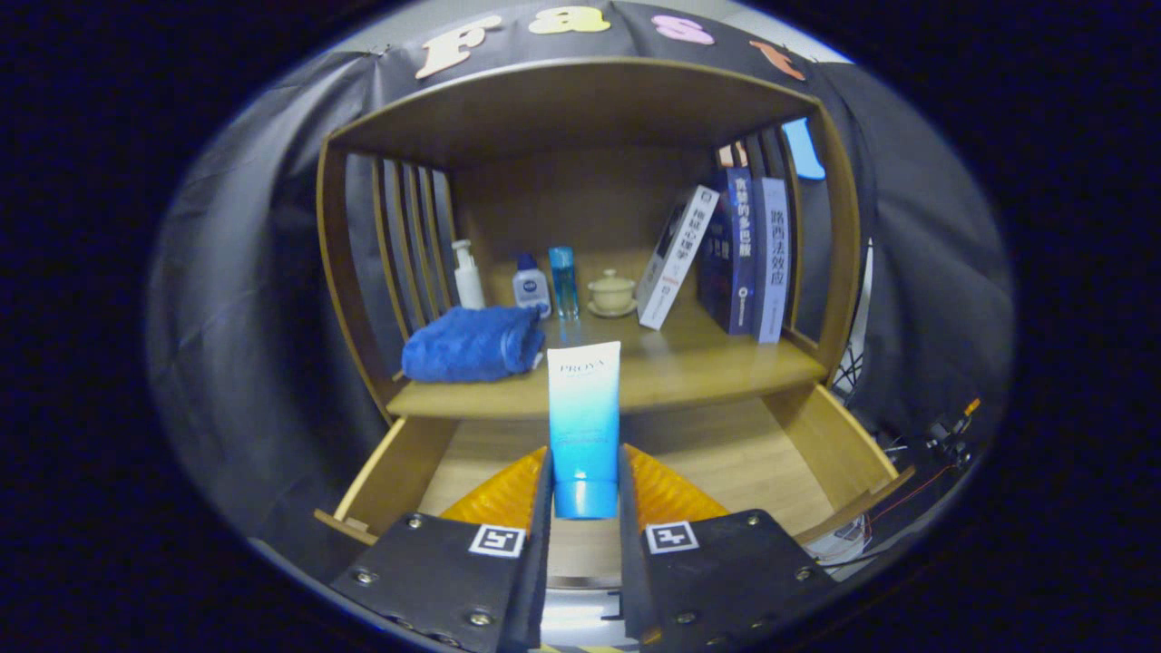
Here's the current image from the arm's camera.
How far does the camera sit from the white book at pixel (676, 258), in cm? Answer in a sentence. The distance between the lens and the white book at pixel (676, 258) is 39.0 centimetres.
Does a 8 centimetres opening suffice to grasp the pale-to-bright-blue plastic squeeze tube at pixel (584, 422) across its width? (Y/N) Y
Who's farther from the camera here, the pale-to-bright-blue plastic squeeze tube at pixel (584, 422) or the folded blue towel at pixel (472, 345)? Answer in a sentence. Given the pale-to-bright-blue plastic squeeze tube at pixel (584, 422) and the folded blue towel at pixel (472, 345), the farther one from the lens is the folded blue towel.
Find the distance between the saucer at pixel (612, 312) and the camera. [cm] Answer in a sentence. The camera sees the saucer at pixel (612, 312) at a depth of 49.7 centimetres.
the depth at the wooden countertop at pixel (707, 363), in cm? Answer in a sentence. In this image, the depth of the wooden countertop at pixel (707, 363) is roughly 33.5 centimetres.
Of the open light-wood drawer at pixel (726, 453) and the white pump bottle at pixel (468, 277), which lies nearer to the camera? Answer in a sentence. Weighing the open light-wood drawer at pixel (726, 453) against the white pump bottle at pixel (468, 277) for camera distance, the nearer is the open light-wood drawer.
